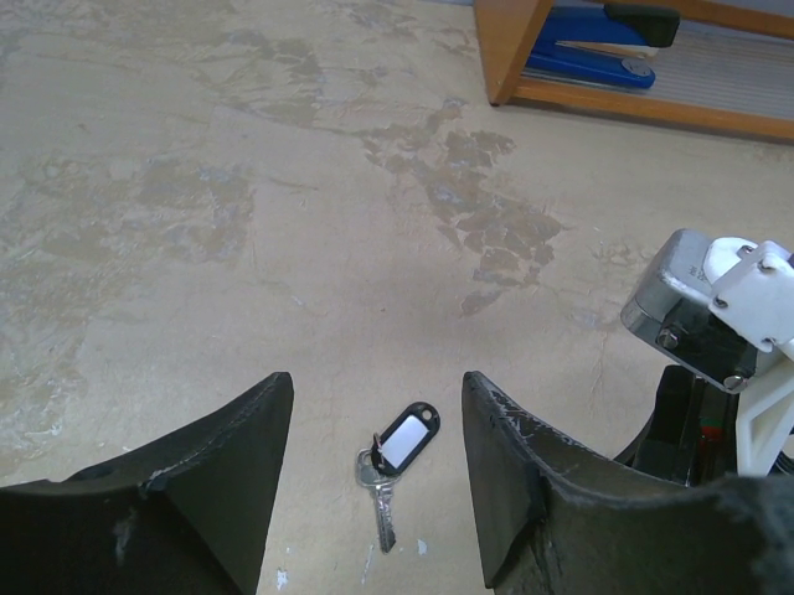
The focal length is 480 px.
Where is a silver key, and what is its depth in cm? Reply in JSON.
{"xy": [379, 484], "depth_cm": 25.8}
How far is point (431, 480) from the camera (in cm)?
26.6
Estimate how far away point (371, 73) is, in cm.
40.7
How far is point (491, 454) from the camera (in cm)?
10.7
